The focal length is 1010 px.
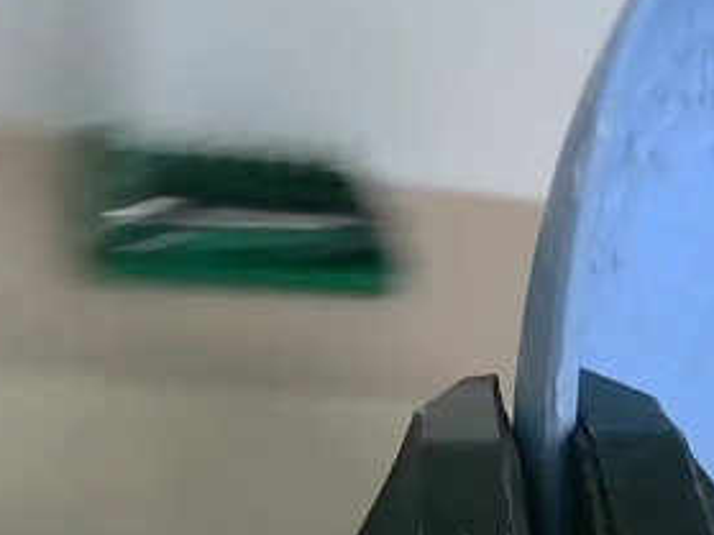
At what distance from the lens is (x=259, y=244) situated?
507 mm

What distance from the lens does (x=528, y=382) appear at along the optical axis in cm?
8.5

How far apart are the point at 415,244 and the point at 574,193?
478mm

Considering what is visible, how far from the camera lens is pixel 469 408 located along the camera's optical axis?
0.082 meters

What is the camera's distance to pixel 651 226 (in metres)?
0.126

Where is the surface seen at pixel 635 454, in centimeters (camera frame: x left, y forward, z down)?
(-2.1, 7.5, 1.4)

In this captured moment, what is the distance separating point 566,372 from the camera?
83 mm

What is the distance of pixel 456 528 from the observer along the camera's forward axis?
0.069 metres

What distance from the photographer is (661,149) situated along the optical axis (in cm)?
13.0

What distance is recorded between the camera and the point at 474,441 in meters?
0.077

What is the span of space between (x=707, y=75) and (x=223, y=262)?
1.236 feet

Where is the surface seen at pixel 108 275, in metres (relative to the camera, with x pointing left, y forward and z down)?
(0.114, 0.479, 0.004)

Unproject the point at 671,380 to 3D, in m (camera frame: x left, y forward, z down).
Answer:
(-0.038, 0.121, 0.014)

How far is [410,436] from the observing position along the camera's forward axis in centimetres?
7.9
